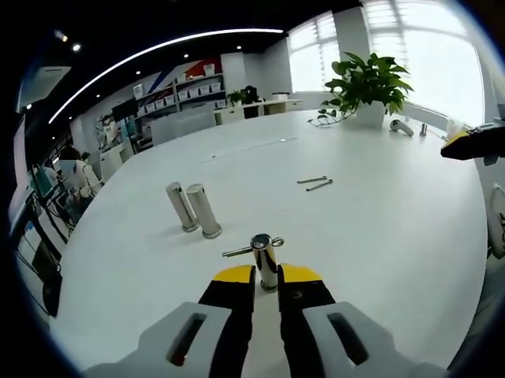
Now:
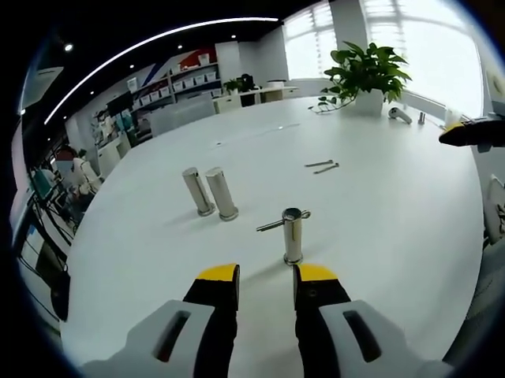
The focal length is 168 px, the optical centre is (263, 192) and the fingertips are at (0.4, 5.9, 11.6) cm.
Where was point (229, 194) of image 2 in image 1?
[211, 211]
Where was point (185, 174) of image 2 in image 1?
[169, 189]
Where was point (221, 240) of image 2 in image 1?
[201, 258]
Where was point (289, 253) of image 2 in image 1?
[264, 279]
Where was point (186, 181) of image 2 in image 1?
[170, 196]
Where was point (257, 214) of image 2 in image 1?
[241, 233]
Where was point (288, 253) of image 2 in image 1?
[264, 279]
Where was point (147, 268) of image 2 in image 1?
[133, 278]
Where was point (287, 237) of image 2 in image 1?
[257, 264]
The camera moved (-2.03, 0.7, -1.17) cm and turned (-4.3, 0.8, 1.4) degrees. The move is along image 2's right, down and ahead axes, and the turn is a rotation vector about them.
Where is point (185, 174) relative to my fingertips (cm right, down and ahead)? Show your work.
Match in image 1: (169, 189)
Lens distortion: too large to triangulate
Depth ≈ 18.2 cm
Right of the camera ≈ -9.1 cm
Down from the camera ≈ -2.1 cm
From the fingertips = (right, down, depth) - fingertips = (-9.1, -2.1, 18.2) - (0.4, 5.9, 11.6) = (-9.5, -8.0, 6.6) cm
Would closing now pinch that exact spot? no
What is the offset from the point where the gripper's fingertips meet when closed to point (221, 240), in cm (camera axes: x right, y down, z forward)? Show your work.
Match in image 1: (201, 258)
Lens distortion: too large to triangulate
Depth ≈ 18.0 cm
Right of the camera ≈ -4.8 cm
Down from the camera ≈ 5.5 cm
From the fingertips = (right, down, depth) - fingertips = (-4.8, 5.5, 18.0) - (0.4, 5.9, 11.6) = (-5.2, -0.4, 6.4) cm
Would closing now pinch that exact spot? no
